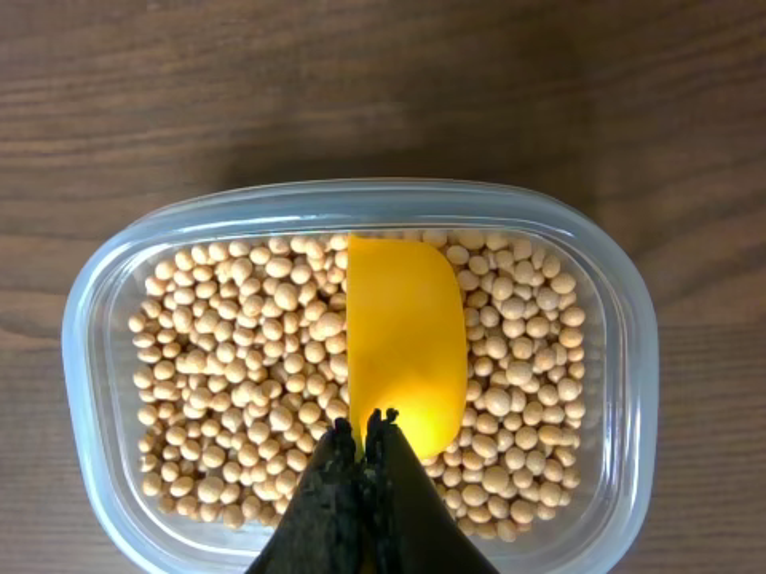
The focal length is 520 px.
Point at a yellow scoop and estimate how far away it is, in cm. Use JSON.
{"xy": [406, 316], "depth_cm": 13.1}
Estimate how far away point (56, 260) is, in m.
0.222
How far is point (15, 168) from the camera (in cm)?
21.7
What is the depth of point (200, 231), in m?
0.140
